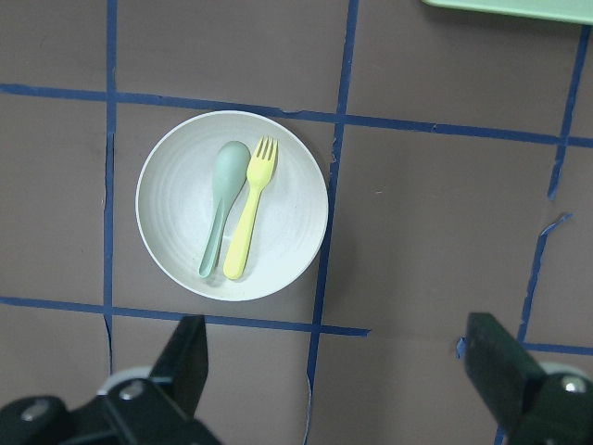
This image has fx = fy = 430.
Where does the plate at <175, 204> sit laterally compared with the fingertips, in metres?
Left 0.155 metres.
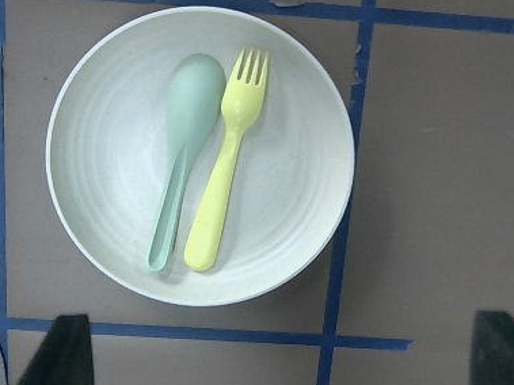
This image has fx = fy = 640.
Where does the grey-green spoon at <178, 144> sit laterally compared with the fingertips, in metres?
Left 0.054 metres.
